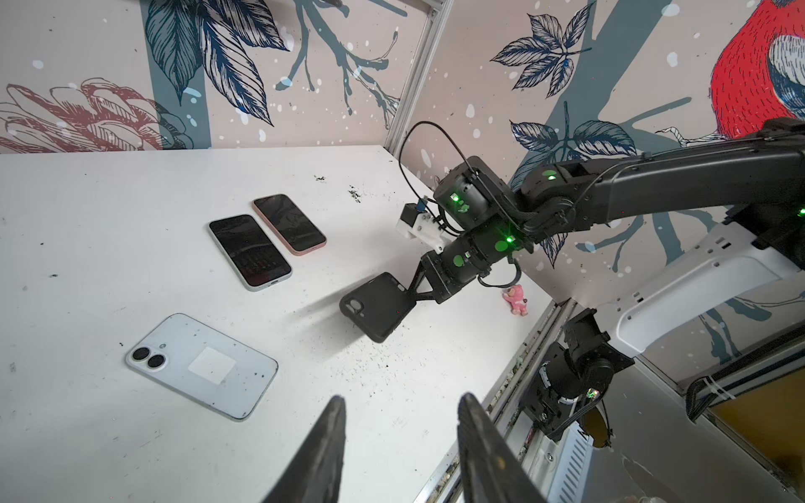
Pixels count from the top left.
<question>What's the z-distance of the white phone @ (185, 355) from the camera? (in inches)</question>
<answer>12.9in</answer>
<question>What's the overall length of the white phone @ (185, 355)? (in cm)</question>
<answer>14.8cm</answer>
